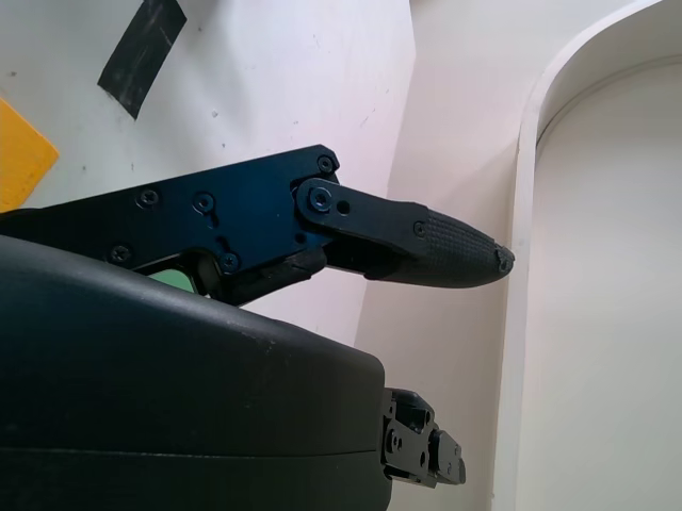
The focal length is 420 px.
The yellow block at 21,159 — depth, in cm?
~14.9 centimeters
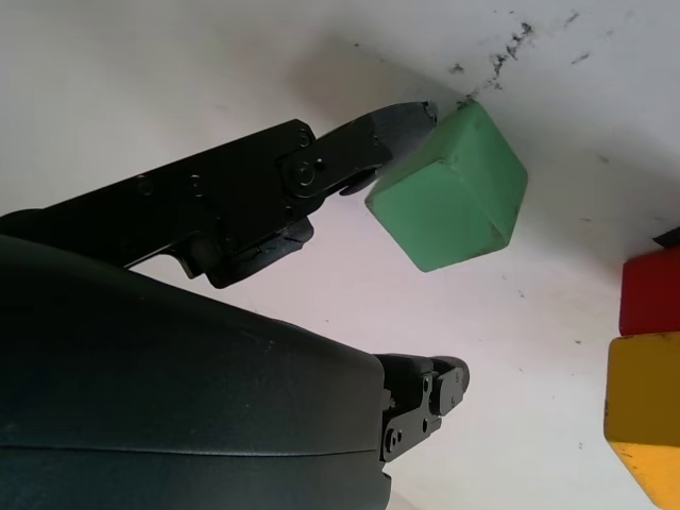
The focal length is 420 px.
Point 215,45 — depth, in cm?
~22.9 centimeters
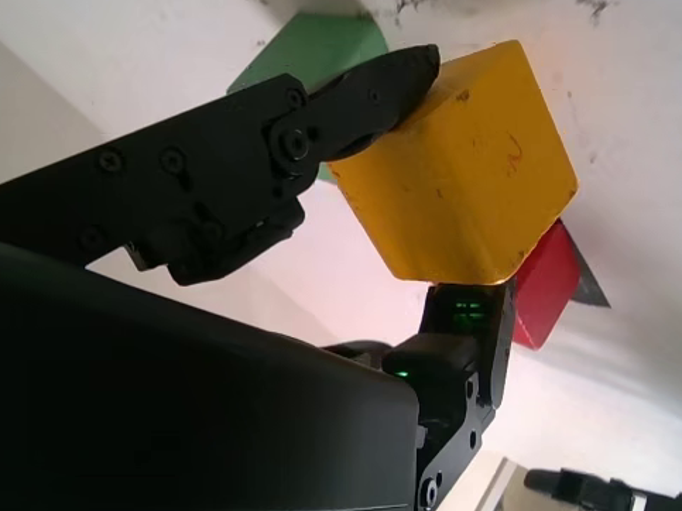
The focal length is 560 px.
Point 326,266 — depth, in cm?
~54.4 centimeters
